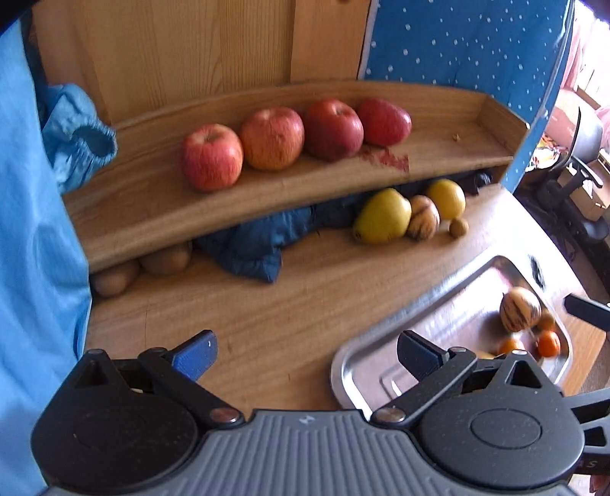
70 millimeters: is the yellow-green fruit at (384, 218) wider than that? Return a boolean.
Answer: false
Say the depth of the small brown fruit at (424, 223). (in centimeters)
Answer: Estimated at 30.4 centimeters.
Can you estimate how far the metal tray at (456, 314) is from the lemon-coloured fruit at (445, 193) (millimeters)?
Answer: Roughly 152 millimeters.
